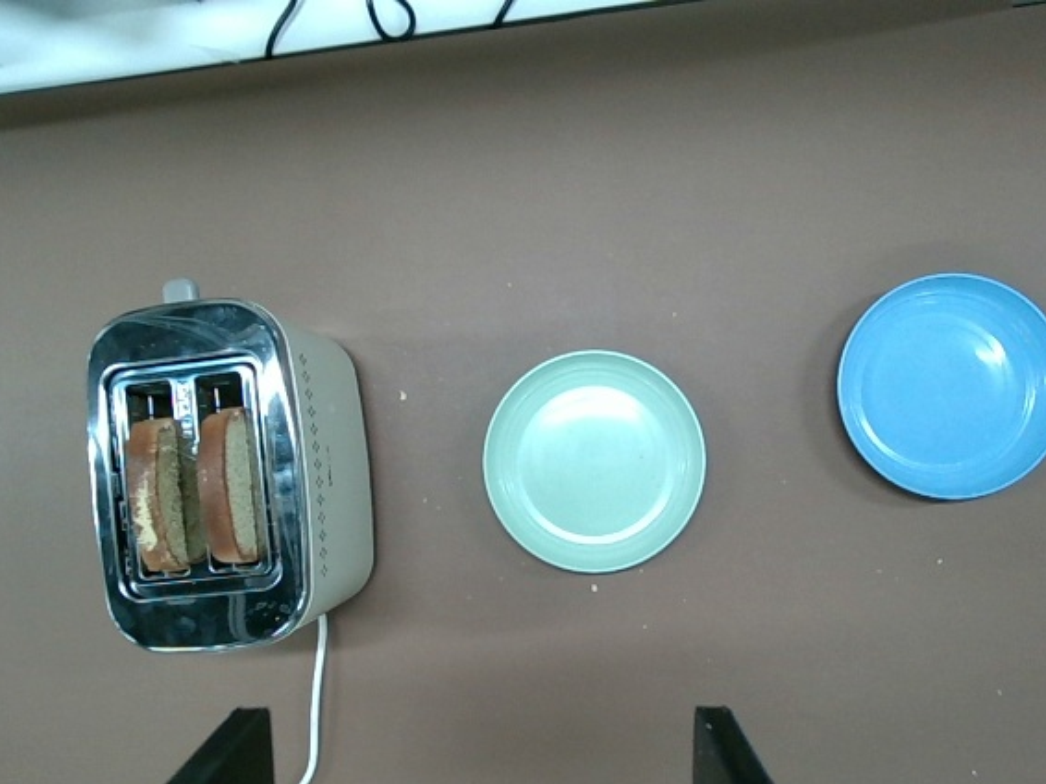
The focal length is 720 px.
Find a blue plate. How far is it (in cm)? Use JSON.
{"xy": [952, 387], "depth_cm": 63.3}
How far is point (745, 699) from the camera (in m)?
0.653
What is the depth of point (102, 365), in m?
0.503
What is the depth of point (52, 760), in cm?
69.6
